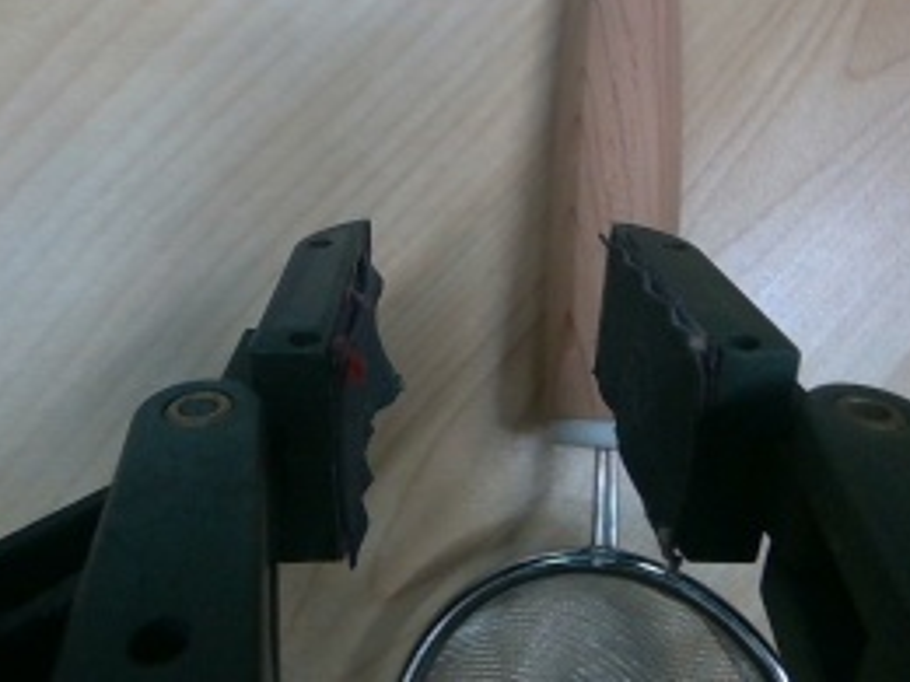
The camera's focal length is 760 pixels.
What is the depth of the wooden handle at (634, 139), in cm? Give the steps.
Real size ≈ 2.3 cm
Opposite edges: (557, 137), (679, 141)
Apparent size = sqrt((679 - 557)^2 + (141 - 137)^2) = 122 px
Distance = focal length * real size / apparent size = 760 * 2.3 / 122 = 14.3 cm
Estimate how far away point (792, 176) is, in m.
0.16
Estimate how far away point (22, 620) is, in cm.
6.2
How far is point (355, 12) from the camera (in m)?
0.16
